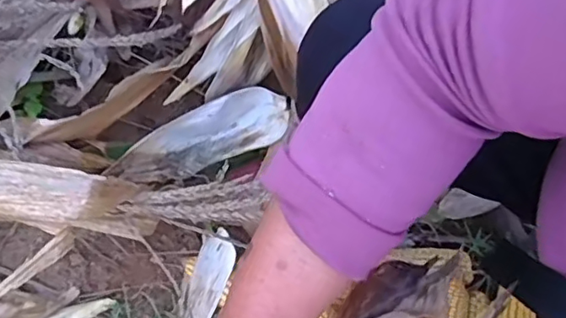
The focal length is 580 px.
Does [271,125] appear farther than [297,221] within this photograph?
Yes

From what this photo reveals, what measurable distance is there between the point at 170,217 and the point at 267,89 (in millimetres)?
200

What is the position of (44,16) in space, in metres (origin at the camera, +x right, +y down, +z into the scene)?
(-0.266, -0.159, 0.643)

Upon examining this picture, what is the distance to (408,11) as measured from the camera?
294mm

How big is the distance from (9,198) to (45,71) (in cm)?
22.4

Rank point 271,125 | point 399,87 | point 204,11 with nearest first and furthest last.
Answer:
point 399,87 < point 204,11 < point 271,125

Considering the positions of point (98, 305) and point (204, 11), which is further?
point (98, 305)

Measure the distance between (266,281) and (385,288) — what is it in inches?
5.38

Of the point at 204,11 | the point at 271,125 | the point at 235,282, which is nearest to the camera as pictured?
the point at 235,282

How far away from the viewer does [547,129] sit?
0.875 feet

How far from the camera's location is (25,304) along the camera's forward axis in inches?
29.12

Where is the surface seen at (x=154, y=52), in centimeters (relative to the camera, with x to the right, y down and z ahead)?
(-15.8, -13.1, 71.1)

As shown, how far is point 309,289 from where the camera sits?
310 mm

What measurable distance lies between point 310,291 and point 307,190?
5.4cm

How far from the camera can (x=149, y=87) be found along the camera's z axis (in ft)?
2.137

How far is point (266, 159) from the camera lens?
27.60 inches

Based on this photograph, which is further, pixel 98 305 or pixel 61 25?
pixel 98 305

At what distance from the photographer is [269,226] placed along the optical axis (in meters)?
0.325

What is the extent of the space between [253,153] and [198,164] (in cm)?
7.3

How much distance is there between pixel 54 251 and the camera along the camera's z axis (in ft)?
1.618

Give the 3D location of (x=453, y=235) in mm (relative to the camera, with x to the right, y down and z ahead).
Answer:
(232, 104, 782)

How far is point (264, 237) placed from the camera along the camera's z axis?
324 millimetres

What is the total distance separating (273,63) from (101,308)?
15.48 inches
